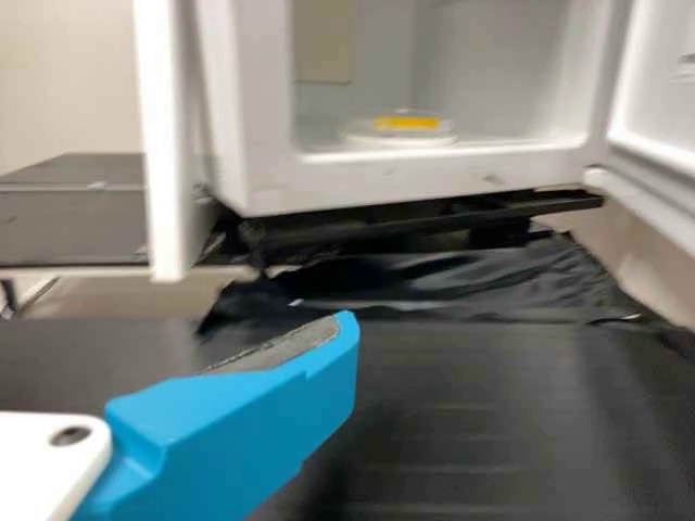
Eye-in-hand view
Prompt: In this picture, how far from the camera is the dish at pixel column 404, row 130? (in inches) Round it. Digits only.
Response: 14

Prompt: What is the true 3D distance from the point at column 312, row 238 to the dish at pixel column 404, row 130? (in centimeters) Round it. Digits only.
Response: 11

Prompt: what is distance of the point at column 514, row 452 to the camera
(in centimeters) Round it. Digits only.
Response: 18

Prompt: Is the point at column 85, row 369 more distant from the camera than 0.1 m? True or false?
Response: true

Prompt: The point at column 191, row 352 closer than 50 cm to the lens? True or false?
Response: true

